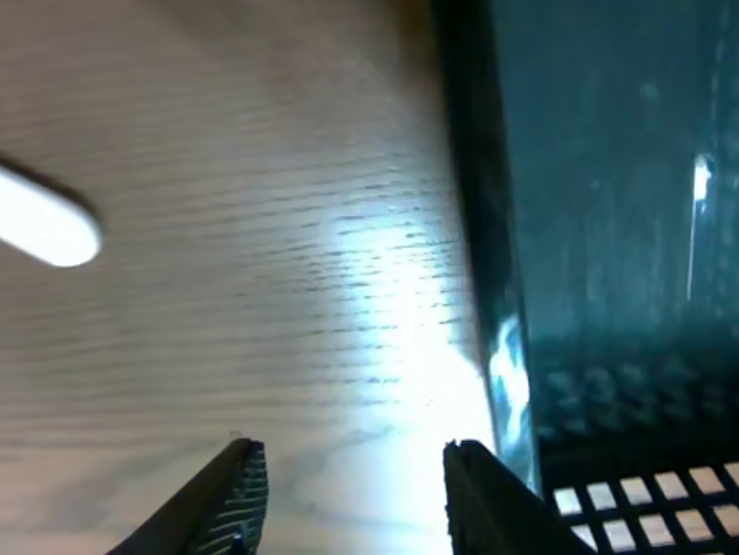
how much behind point (264,88) is point (301,381)
[cm] Roughly is fine. Reply in plain English. -> Close to 5cm.
Point (203,185) and point (601,338): which one is nearer to the camera? Reply in plain English. -> Point (203,185) is in front.
The black container at (645,226) is how far from the camera? [cm] Roughly is fine. Reply in plain English. -> It's 17cm away.
What's the distance to point (563,72) from the camera position? [cm] Roughly is fine. Reply in plain English. -> Maybe 15cm.
Let me know the depth of point (487,171). [cm] Roughly is fine. Reply in plain English. -> Roughly 16cm from the viewpoint.
Depth of point (731,492) from the viewer? [cm] Roughly is fine. Reply in plain English. -> Point (731,492) sits about 19cm away.
